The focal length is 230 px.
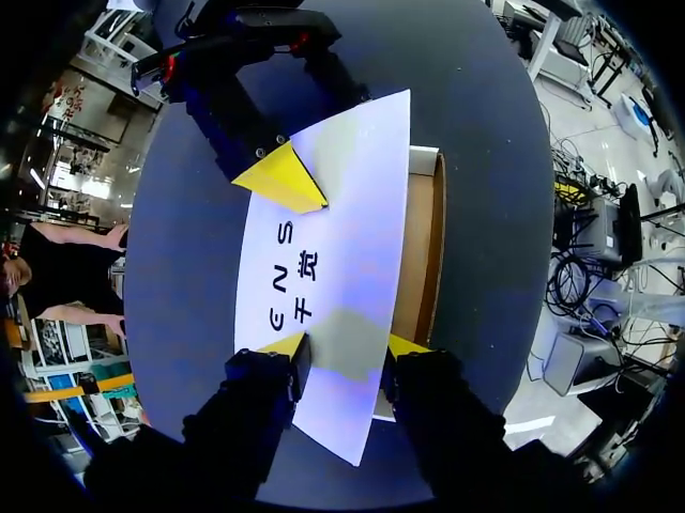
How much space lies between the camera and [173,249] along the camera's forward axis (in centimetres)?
25.4

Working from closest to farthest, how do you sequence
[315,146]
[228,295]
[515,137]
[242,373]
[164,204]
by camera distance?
[242,373], [315,146], [515,137], [228,295], [164,204]

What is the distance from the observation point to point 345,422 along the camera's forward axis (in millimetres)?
92

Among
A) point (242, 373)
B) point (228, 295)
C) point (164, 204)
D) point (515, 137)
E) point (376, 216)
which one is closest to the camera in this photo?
point (242, 373)

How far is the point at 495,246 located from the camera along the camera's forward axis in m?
0.154

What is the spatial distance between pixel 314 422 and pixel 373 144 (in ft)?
0.506

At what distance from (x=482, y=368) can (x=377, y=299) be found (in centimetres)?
14.3

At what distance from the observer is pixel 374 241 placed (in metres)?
0.093

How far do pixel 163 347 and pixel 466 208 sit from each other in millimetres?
455

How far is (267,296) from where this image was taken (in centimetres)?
13.7

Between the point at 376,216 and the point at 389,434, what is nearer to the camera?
the point at 376,216

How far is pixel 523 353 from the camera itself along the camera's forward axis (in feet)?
0.450

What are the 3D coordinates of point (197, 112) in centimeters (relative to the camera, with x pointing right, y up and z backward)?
(-5.9, 5.5, -6.4)

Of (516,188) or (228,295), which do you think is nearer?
(516,188)

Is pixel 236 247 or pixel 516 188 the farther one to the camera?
pixel 236 247

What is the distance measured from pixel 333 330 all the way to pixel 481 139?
19.8 cm

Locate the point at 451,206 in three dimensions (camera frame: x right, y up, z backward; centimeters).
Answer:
(8.6, 3.6, -16.6)

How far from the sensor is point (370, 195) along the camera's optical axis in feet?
0.303

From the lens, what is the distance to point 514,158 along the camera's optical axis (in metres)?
0.150

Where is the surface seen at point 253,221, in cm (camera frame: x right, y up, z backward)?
(-6.7, 2.2, -15.7)

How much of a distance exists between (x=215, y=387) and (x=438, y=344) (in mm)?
271

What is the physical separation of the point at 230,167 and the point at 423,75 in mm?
224

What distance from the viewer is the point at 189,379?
237mm
